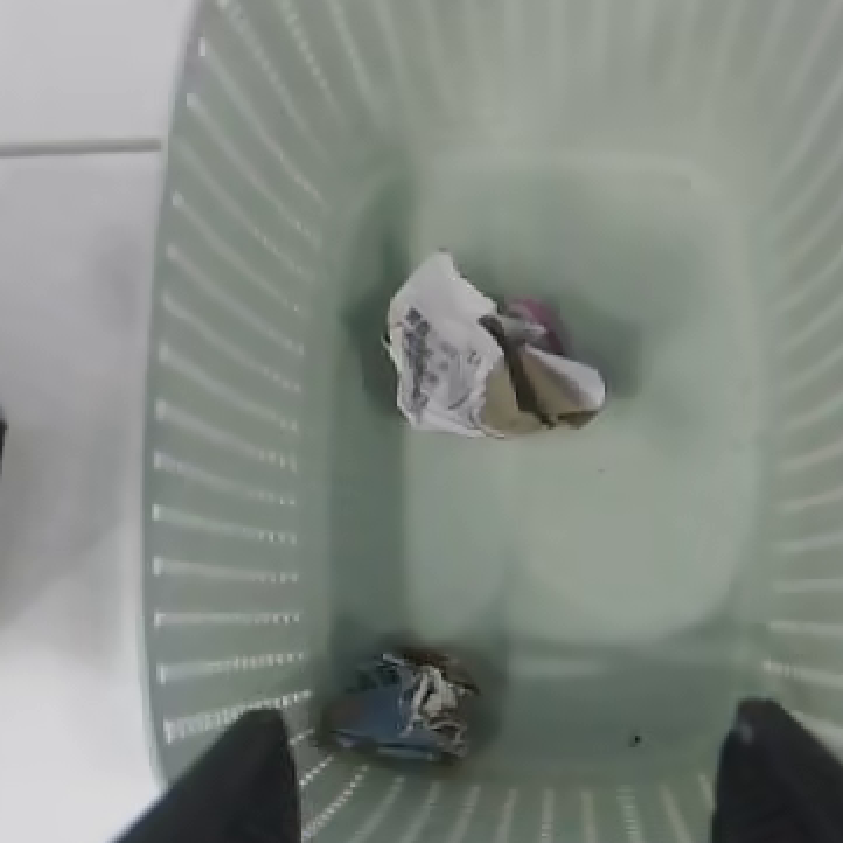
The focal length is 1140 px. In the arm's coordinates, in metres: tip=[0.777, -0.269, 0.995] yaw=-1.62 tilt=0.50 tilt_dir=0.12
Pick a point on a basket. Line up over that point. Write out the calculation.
Basket: pixel (662, 157)
Where the gripper would land: (550, 632)
Error right in the picture ≈ 0.033 m
Error up in the picture ≈ 0.135 m
Picture right, in the arm's axes = (cos(yaw), sin(yaw)) = (cos(-1.62), sin(-1.62)) = (-0.049, -0.999)
Picture up, in the arm's axes = (-sin(yaw), cos(yaw)) = (0.999, -0.049)
Move = error right * picture right + error up * picture up = 0.033 * (-0.049, -0.999) + 0.135 * (0.999, -0.049) = (0.133, -0.040) m
Target = tip + move = (0.777, -0.269) + (0.133, -0.040) = (0.910, -0.309) m
Length of the move = sqrt(0.133^2 + (-0.040)^2) = 0.139 m
Lined up already (within 0.02 m)? 0.139 >= 0.02, so no
